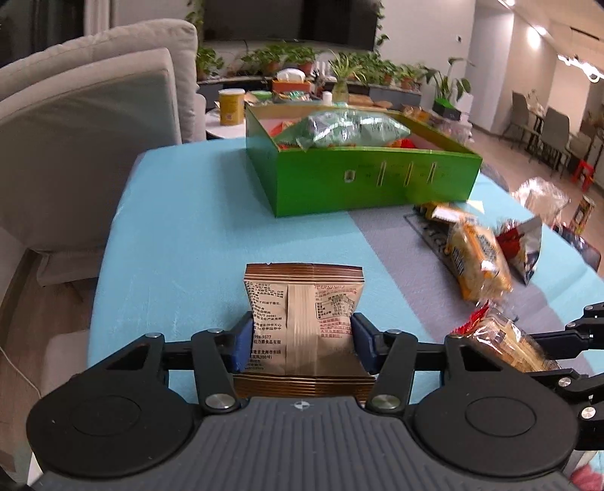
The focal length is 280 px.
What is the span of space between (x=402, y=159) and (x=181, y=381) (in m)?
0.280

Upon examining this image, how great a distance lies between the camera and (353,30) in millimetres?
2038

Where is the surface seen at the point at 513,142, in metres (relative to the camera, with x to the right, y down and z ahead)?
(3.530, -1.839, 3.458)

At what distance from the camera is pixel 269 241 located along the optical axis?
24.7 centimetres

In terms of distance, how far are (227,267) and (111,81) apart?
33.9 cm

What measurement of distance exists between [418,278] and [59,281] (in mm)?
911

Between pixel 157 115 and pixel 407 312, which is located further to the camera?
pixel 157 115

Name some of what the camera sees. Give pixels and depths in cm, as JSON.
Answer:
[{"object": "brown packet", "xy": [302, 302], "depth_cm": 14.7}, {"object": "green box", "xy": [362, 181], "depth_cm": 27.7}, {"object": "tabletop", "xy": [181, 233], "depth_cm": 24.5}]

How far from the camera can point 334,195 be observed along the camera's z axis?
0.278m

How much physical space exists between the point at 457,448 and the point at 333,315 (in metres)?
0.103

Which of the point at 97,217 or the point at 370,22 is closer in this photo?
the point at 97,217

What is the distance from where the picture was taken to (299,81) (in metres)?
1.152

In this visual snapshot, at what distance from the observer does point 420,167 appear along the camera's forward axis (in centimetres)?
28.8

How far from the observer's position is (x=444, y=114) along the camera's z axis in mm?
2301

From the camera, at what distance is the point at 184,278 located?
205 millimetres

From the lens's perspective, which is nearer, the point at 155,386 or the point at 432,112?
the point at 155,386

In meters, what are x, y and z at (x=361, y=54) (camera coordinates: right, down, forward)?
(0.581, -1.933, 2.227)

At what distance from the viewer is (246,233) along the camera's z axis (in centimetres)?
25.3
